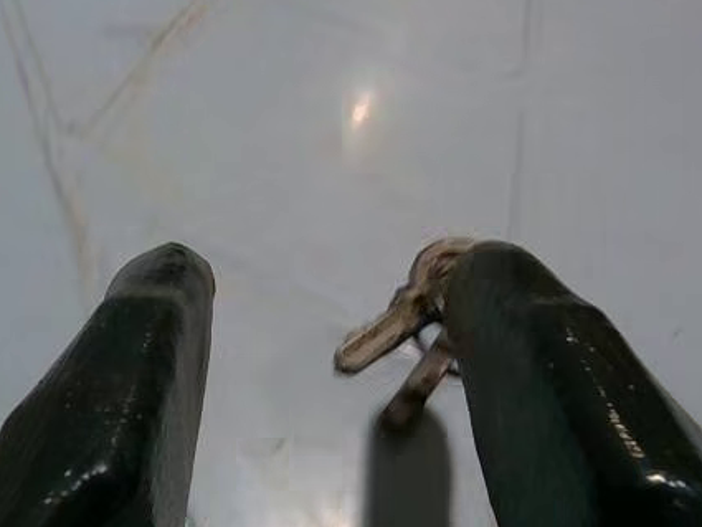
The range offset of the point at <486, 93> beyond the point at <63, 205> is 62 mm.
The distance between the lens and the point at <337, 246> is 150 mm.
The camera is separated from the point at <207, 455> by 111 mm.
Going straight from the point at <319, 233> to the point at <63, 205> covers 58 mm.
The range from the camera to the point at <319, 233> is 152 mm.
The actual distance between the point at <557, 230> and the point at <270, 331> is close to 79 mm.
